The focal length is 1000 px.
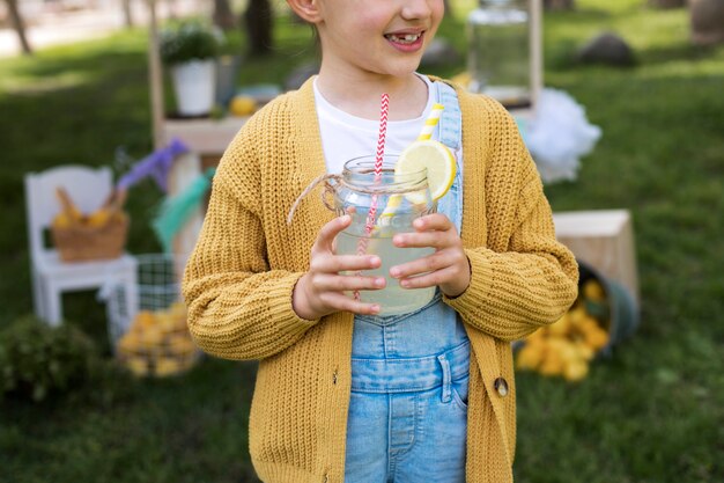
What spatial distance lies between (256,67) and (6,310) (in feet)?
23.0

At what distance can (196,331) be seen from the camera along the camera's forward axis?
5.64ft

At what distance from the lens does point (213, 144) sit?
4211mm

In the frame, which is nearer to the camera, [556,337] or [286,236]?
[286,236]

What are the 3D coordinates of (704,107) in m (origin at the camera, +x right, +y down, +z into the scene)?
(2.63, -1.03, 7.65)

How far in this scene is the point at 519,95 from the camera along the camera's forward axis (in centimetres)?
447

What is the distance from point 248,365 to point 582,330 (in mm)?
1412

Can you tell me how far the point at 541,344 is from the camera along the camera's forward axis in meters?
4.09

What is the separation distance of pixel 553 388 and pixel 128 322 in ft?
6.10

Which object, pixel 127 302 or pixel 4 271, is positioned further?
pixel 4 271

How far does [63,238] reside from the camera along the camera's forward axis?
4438 millimetres

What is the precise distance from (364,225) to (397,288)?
0.38 feet

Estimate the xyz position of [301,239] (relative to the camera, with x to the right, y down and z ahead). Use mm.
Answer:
(-102, -4, 1677)

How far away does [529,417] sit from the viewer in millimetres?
3648

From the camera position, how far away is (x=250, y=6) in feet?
37.5

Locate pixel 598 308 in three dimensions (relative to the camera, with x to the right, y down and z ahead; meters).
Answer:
(1.00, 0.28, 4.21)

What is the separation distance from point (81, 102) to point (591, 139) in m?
7.42

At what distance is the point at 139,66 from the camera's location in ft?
43.1

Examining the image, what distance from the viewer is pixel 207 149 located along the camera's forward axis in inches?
166

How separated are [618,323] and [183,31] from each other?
2.25 metres

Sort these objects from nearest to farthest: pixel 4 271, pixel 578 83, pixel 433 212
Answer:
pixel 433 212, pixel 4 271, pixel 578 83

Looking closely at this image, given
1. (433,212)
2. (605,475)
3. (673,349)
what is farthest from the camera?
(673,349)

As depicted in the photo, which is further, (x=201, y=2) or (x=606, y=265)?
(x=201, y=2)
